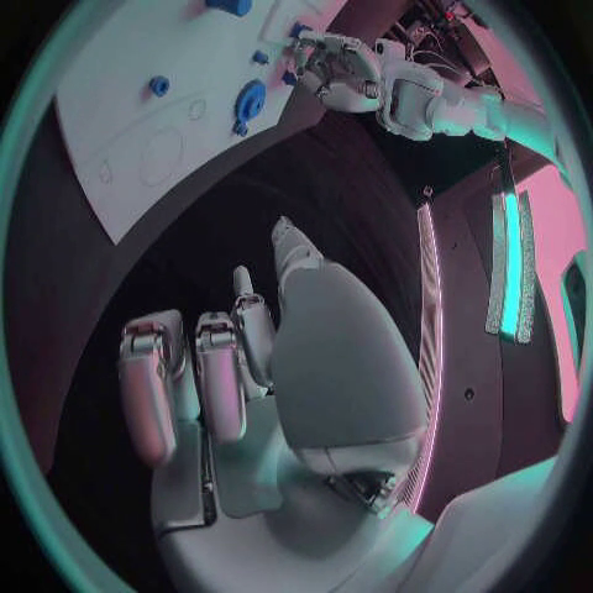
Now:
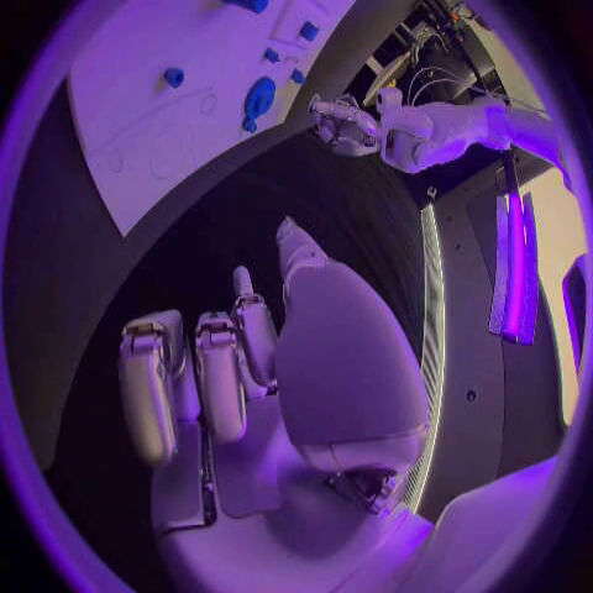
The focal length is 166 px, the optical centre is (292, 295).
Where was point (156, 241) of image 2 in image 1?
[149, 247]
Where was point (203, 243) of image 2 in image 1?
[195, 248]
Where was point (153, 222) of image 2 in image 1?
[146, 229]
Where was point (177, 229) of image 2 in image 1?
[169, 234]
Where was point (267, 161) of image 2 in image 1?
[260, 164]
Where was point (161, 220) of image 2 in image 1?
[153, 226]
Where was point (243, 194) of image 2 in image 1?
[236, 198]
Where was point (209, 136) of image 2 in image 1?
[199, 142]
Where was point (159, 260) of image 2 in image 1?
[152, 265]
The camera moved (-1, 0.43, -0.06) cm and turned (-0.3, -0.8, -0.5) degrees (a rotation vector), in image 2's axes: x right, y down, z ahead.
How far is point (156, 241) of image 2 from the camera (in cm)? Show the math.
Match in image 1: (149, 247)
Lens distortion: too large to triangulate
Depth by eye ~ 22.2 cm
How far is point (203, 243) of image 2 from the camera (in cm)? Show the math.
Match in image 1: (195, 248)
Lens distortion: too large to triangulate
Depth by eye ~ 29.3 cm
